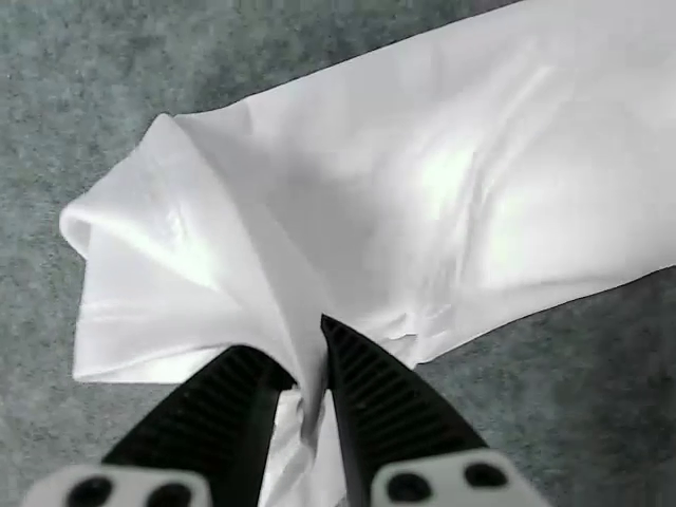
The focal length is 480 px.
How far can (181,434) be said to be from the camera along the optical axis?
0.086m

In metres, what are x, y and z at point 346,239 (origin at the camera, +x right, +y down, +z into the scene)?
(0.009, -0.004, 0.201)

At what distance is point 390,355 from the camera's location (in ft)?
0.356

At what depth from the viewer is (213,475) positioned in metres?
0.079

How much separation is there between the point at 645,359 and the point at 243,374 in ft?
0.656

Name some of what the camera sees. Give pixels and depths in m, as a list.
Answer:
- white cloth shirt (423,189): 0.196 m

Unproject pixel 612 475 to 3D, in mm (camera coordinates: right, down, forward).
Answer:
(140, 111, 235)

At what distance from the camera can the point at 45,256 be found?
23.1 cm

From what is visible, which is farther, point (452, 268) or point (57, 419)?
point (57, 419)

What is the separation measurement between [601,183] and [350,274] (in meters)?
0.106

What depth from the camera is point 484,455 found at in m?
0.077

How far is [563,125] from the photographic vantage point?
188mm

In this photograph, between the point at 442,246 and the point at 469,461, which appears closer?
the point at 469,461

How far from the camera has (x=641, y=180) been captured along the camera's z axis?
0.623 feet

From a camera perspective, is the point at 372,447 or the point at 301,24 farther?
the point at 301,24

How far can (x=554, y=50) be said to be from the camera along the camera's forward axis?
0.179m

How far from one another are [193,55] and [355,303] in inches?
4.85

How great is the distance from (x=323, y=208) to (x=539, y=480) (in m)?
0.174
